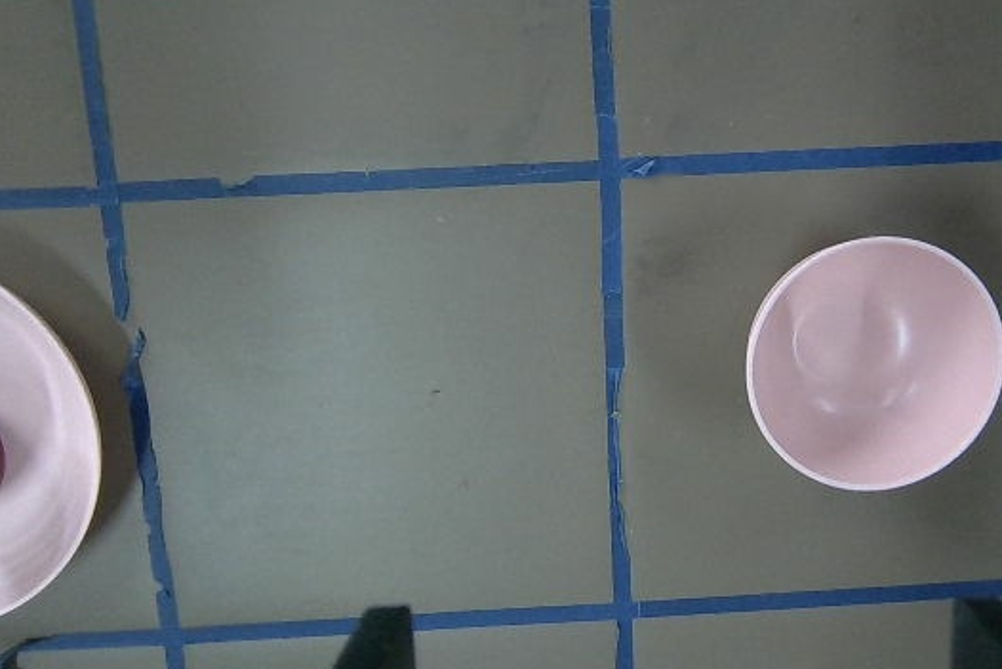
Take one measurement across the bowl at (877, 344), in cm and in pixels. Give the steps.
Real size ≈ 11.8 cm
Opposite edges: (876, 237), (876, 488)
Size in pixels = 488 - 237 = 251 px
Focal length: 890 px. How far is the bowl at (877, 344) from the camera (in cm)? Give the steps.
Distance = focal length * real size / size in pixels = 890 * 11.8 / 251 = 41.8 cm
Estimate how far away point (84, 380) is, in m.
0.42
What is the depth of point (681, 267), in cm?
44.6
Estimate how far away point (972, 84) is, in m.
0.43
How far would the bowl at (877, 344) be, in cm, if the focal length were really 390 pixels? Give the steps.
Distance = focal length * real size / size in pixels = 390 * 11.8 / 251 = 18.3 cm
